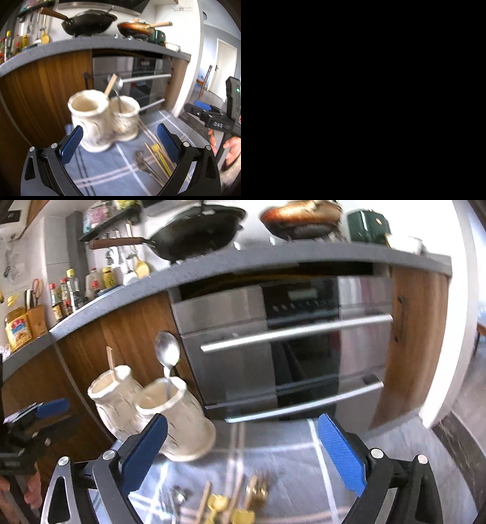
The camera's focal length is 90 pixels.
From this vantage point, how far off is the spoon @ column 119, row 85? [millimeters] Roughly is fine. 256
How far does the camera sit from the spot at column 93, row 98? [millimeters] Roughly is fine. 208
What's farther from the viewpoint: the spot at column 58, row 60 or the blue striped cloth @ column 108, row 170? spot at column 58, row 60
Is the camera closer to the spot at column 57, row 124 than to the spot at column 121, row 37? yes
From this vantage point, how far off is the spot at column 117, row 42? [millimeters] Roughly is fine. 316
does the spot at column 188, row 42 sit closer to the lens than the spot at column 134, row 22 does no
